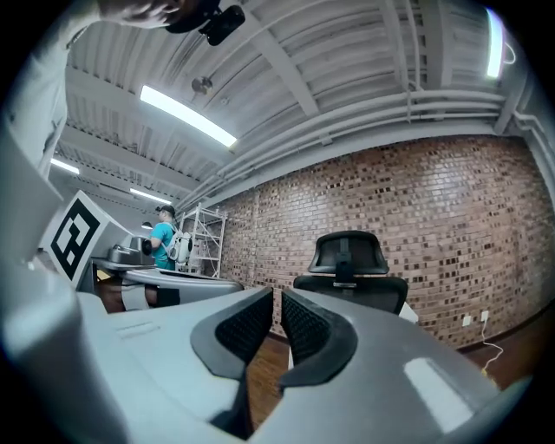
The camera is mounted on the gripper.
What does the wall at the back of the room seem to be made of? It seems to be made of brick.
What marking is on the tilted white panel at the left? A black and white square marker pattern
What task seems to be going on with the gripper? Unclear; the gripper is holding nothing
The point at (x=304, y=257) to the point at (x=324, y=220), how far? Give it in centimetres. A rough figure will do. Say it as you would aloud. forty-eight centimetres
How much further away from here is the point at (x=202, y=136) than the chair at (x=351, y=271)? Give it in centimetres. A rough figure will do. Say it as you would aloud. one hundred thirty centimetres
How far apart, point to point, are the point at (x=293, y=218) and the chair at (x=351, y=271)? Give it in centimetres. A rough figure will do. Say it as you would aloud. one hundred twenty-seven centimetres
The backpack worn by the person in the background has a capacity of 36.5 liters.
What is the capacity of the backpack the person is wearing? 36.5 liters
From this vantage point, how far off is the point at (x=291, y=198)? Give it in centimetres. A rough figure will do. Say it as you would aloud. one hundred seventy-seven centimetres
